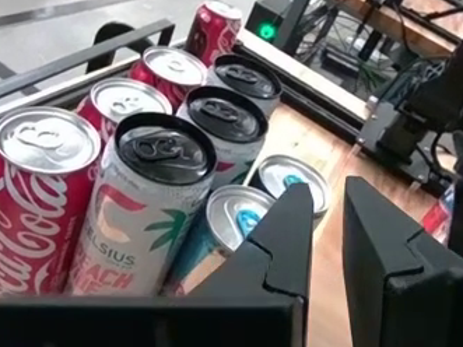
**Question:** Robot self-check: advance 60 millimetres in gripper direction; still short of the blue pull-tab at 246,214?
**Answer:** yes

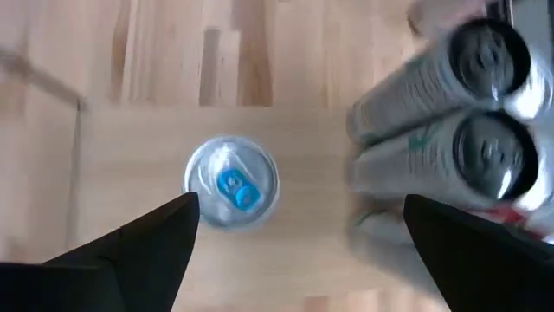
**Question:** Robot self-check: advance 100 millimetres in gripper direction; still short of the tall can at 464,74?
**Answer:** no

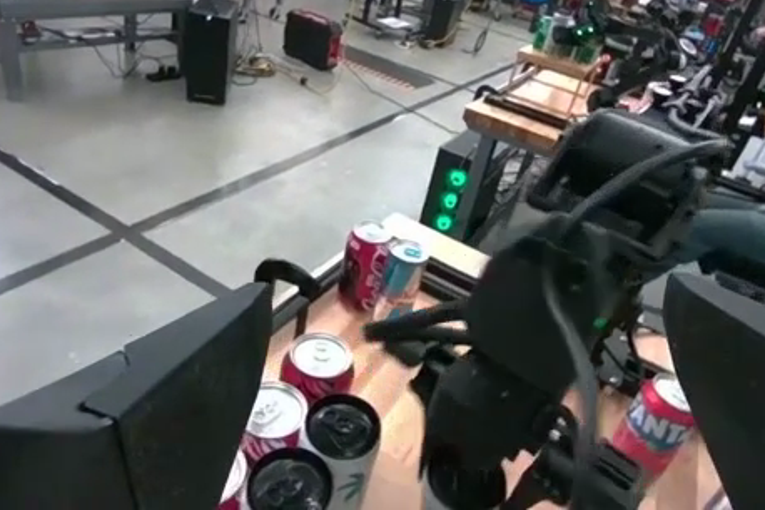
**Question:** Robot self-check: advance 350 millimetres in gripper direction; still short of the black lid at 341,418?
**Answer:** no

